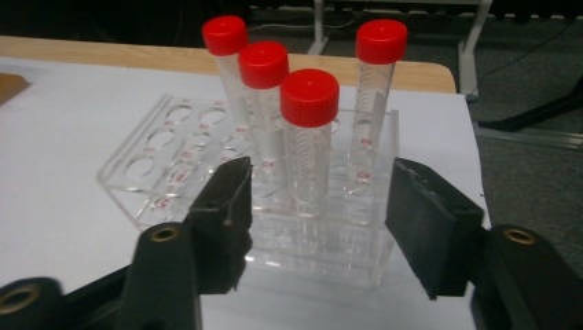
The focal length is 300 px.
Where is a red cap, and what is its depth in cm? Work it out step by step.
Position in the image: (310, 88)
Edges: (281, 98), (337, 98)
Apparent size = 337 - 281 = 56 px
Physical size ≈ 1.9 cm
Distance = focal length · physical size / apparent size = 300 · 1.9 / 56 = 10.2 cm
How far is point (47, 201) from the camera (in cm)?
24.6
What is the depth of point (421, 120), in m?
0.275
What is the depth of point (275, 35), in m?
1.817
